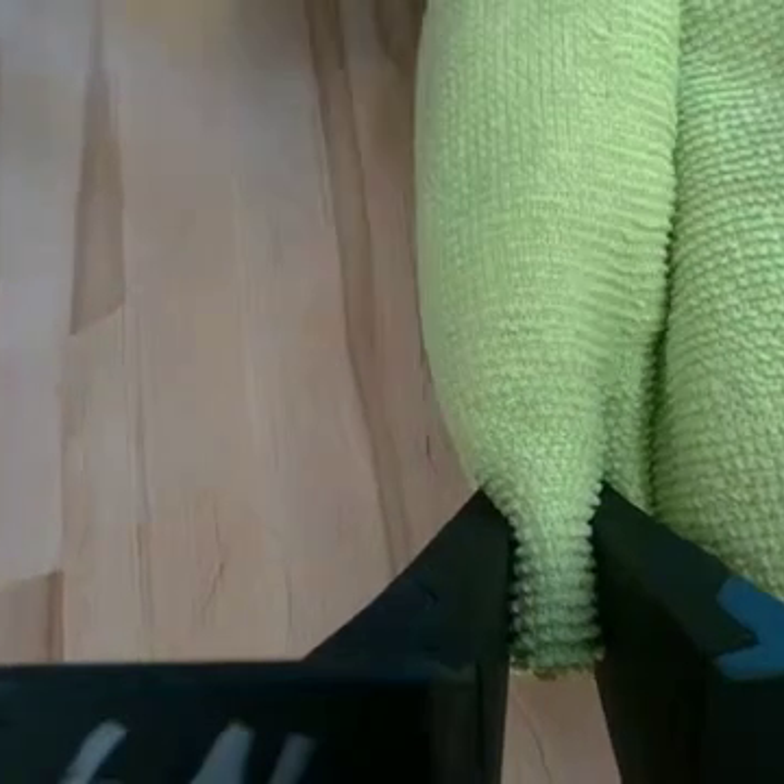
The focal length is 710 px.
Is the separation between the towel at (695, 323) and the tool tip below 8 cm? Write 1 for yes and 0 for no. 1
